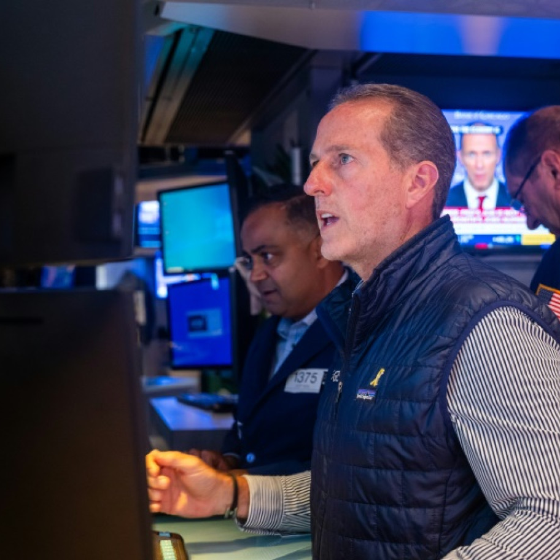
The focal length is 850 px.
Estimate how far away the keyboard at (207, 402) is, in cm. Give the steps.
Edge pixels: (178, 399), (237, 401)
True span ~ 28.9 cm
Span in the image = sqrt((237 - 178)**2 + (401 - 399)**2) = 59 px
Distance from the camera = focal length * true span / span in the image = 850 * 28.9 / 59 = 416.4 cm
